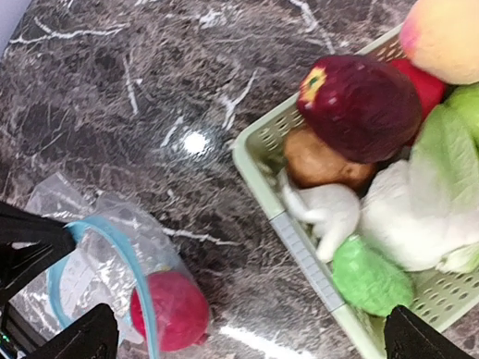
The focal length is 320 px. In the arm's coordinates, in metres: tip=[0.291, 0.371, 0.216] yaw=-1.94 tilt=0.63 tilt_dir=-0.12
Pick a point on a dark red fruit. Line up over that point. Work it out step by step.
Dark red fruit: at (181, 307)
Going straight down, the gripper lands at: (290, 256)
Offset right in the image ~ -0.086 m
Offset up in the image ~ -0.040 m
Image right, in the arm's axes = (cos(yaw), sin(yaw)) = (cos(-1.94), sin(-1.94)) = (-0.361, -0.933)
Image up, in the arm's axes = (-sin(yaw), cos(yaw)) = (0.933, -0.361)
Move = offset right * image right + offset up * image up = -0.086 * (-0.361, -0.933) + (-0.040) * (0.933, -0.361) = (-0.006, 0.095) m
Target = tip + move = (0.291, 0.371) + (-0.006, 0.095) = (0.285, 0.466) m
Distance to move = sqrt((-0.006)**2 + 0.095**2) = 0.095 m
Lined up before the move (within 0.02 m)? 0.095 >= 0.02, so no
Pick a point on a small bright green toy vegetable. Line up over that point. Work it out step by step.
Small bright green toy vegetable: at (371, 282)
Going straight down, the gripper lands at: (290, 256)
Offset right in the image ~ 0.057 m
Offset up in the image ~ -0.007 m
Image right, in the arm's axes = (cos(yaw), sin(yaw)) = (cos(-1.94), sin(-1.94)) = (-0.361, -0.933)
Image up, in the arm's axes = (-sin(yaw), cos(yaw)) = (0.933, -0.361)
Move = offset right * image right + offset up * image up = 0.057 * (-0.361, -0.933) + (-0.007) * (0.933, -0.361) = (-0.027, -0.051) m
Target = tip + move = (0.291, 0.371) + (-0.027, -0.051) = (0.264, 0.320) m
Distance to move = sqrt((-0.027)**2 + (-0.051)**2) = 0.058 m
Lined up before the move (within 0.02 m)? 0.058 >= 0.02, so no
